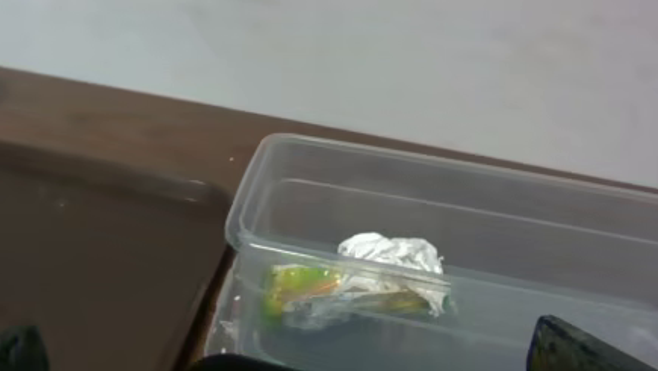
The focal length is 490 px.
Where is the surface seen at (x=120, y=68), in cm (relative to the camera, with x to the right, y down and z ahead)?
(-27.3, -15.3, 61.5)

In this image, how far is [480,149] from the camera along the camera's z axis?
0.623 m

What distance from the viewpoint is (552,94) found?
582mm

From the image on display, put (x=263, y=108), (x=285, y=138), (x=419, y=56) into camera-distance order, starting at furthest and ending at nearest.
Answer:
(x=263, y=108), (x=419, y=56), (x=285, y=138)

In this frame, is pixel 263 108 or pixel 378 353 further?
pixel 263 108

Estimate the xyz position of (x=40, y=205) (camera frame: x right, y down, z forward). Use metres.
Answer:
(-0.239, 0.016, 0.382)

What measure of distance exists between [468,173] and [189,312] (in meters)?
0.209

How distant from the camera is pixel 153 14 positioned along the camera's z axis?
577 mm

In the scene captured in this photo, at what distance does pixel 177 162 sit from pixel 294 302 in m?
0.251

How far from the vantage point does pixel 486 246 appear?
0.371 metres

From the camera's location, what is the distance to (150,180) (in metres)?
0.434

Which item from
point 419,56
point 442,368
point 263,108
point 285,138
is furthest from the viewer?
point 263,108

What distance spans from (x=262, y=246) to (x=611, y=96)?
0.498 m

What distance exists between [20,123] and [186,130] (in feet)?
0.587

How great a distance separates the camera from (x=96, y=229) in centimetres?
37.1

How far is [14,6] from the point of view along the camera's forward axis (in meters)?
0.587

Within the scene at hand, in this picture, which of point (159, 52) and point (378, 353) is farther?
point (159, 52)

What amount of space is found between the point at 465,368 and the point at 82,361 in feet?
0.707

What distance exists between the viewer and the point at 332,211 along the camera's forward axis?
360 mm

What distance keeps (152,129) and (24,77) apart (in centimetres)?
22.4

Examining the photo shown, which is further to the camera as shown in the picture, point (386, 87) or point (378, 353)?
point (386, 87)

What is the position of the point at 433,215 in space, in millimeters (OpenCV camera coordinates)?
(73, 22, 361)

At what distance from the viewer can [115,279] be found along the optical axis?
32.9cm
